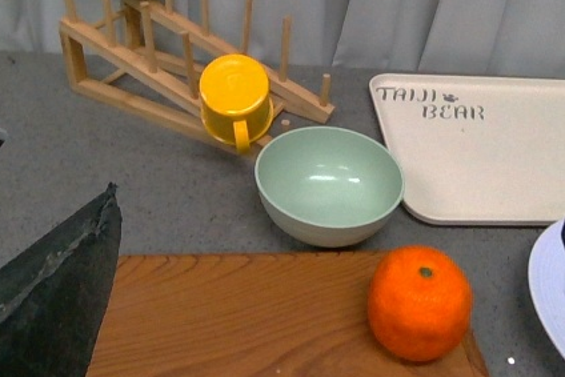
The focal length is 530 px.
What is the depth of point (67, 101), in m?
0.665
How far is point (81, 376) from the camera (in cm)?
8.6
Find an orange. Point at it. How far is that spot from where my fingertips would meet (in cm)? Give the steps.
Where the fingertips would meet: at (342, 211), depth ≈ 10.2 cm
Orange: at (419, 301), depth ≈ 35.2 cm
Forward = object depth - fingertip depth = 35.2 - 10.2 = 25.0 cm
Right of the fingertips ≈ 7.6 cm
Down from the fingertips ≈ 10.6 cm
Distance = √(forward² + right² + down²) = √(25.0² + 7.6² + 10.6²) = 28.2 cm
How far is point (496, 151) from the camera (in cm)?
62.8
